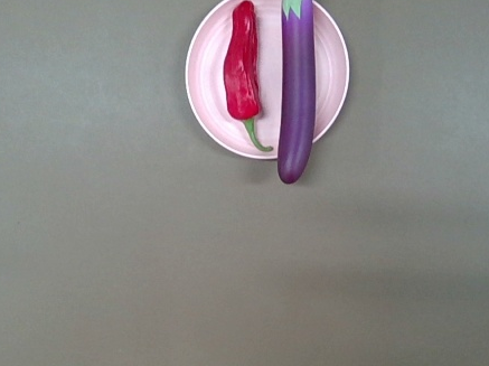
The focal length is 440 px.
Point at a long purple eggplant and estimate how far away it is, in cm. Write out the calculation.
Pixel: (298, 6)
Edges: (283, 77), (314, 78)
Size in the image = sqrt((314 - 283)**2 + (78 - 77)**2) = 31 px
Actual size ~ 3.5 cm
Depth = focal length * actual size / size in the image = 440 * 3.5 / 31 = 49.7 cm
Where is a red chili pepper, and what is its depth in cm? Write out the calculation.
Pixel: (241, 61)
Edges: (234, 9), (251, 139)
Size in the image = sqrt((251 - 234)**2 + (139 - 9)**2) = 131 px
Actual size ~ 15.0 cm
Depth = focal length * actual size / size in the image = 440 * 15.0 / 131 = 50.4 cm
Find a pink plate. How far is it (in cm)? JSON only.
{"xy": [208, 47], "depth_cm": 52.9}
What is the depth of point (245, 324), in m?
0.625
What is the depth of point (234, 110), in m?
0.526
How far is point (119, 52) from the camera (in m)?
0.549
